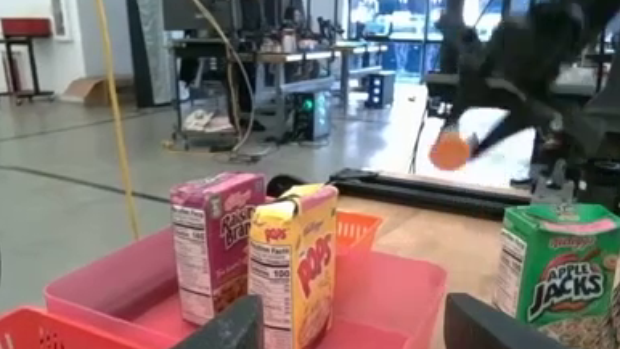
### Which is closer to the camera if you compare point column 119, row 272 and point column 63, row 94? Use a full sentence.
Between point column 119, row 272 and point column 63, row 94, the one that comes first in depth is point column 119, row 272.

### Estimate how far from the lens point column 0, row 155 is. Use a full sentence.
The camera is separated from point column 0, row 155 by 415 cm.

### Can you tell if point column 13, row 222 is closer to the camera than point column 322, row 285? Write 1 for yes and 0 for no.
0

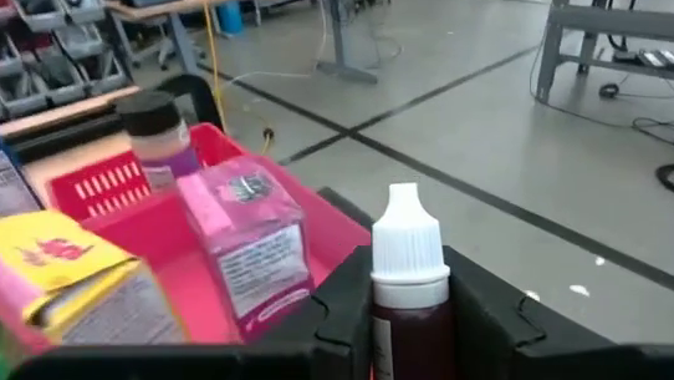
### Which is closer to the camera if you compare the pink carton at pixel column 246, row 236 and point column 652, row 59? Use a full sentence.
Between the pink carton at pixel column 246, row 236 and point column 652, row 59, the one that comes first in depth is the pink carton at pixel column 246, row 236.

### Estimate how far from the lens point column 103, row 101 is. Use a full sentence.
The camera is separated from point column 103, row 101 by 64 cm.

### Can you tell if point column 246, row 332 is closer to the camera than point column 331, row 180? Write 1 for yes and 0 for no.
1

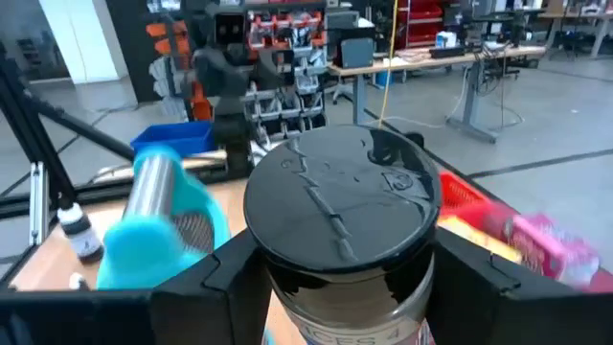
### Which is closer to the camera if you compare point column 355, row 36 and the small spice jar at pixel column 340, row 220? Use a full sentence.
Between point column 355, row 36 and the small spice jar at pixel column 340, row 220, the one that comes first in depth is the small spice jar at pixel column 340, row 220.

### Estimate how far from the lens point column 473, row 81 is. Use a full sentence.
The camera is separated from point column 473, row 81 by 268 cm.

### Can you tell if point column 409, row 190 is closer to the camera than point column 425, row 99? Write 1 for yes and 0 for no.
1

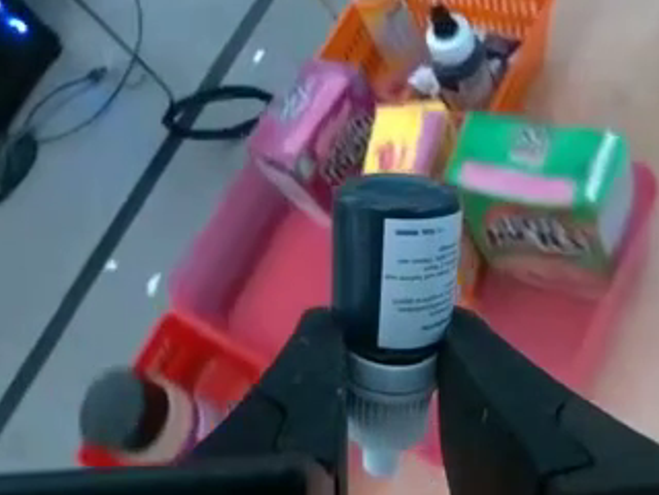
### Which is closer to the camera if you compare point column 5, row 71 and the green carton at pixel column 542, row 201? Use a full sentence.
Between point column 5, row 71 and the green carton at pixel column 542, row 201, the one that comes first in depth is the green carton at pixel column 542, row 201.

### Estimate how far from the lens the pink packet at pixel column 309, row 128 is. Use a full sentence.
The camera is separated from the pink packet at pixel column 309, row 128 by 37 cm.

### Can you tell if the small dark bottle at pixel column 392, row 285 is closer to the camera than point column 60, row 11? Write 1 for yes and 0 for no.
1

